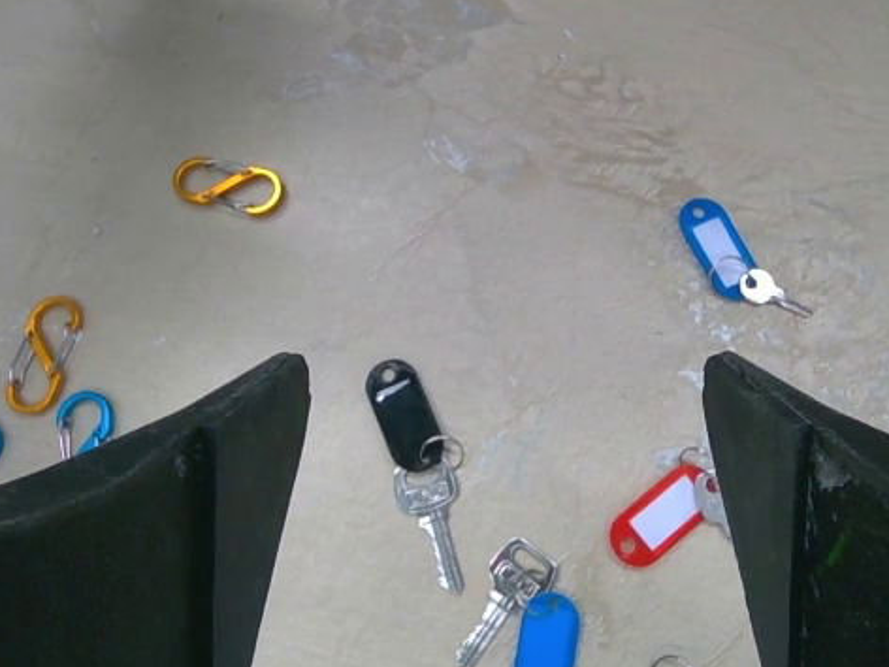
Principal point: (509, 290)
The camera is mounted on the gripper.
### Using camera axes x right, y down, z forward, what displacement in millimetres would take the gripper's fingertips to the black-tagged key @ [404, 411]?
(-42, 34, 155)

